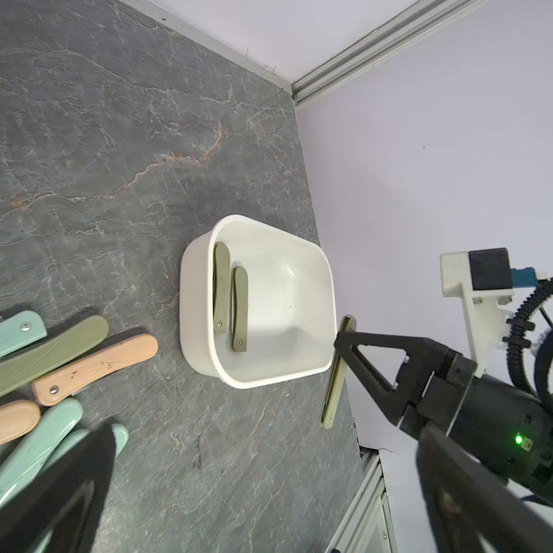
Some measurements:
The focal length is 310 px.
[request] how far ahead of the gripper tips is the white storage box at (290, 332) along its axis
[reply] 32.1cm in the pointing direction.
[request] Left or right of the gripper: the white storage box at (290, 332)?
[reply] From what I can see, right.
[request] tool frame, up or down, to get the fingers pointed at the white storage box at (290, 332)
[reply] It's down in the gripper's frame.
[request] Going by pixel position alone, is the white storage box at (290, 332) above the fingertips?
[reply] Yes.
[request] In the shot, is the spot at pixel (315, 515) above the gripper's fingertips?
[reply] No.
